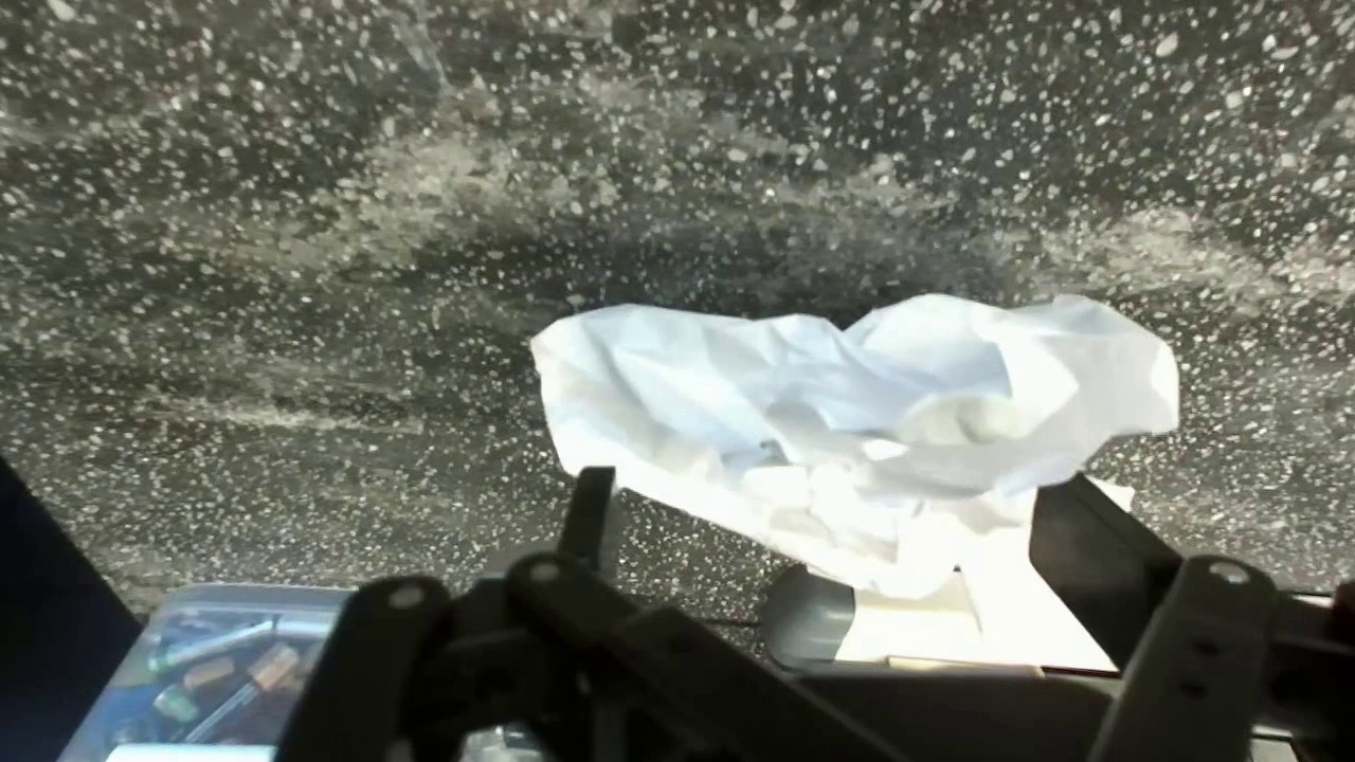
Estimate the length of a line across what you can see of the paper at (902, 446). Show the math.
Actual size ~ 12.0 cm
Edges: (560, 458), (1108, 440)
Apparent size = sqrt((1108 - 560)**2 + (458 - 440)**2) = 548 px
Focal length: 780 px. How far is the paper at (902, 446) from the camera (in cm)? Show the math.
Distance = focal length * actual size / apparent size = 780 * 12.0 / 548 = 17.1 cm
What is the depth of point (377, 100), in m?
0.164
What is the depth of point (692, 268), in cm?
19.3
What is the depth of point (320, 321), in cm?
20.7
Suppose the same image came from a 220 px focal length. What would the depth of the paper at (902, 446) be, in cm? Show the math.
Distance = focal length * actual size / apparent size = 220 * 12.0 / 548 = 4.8 cm
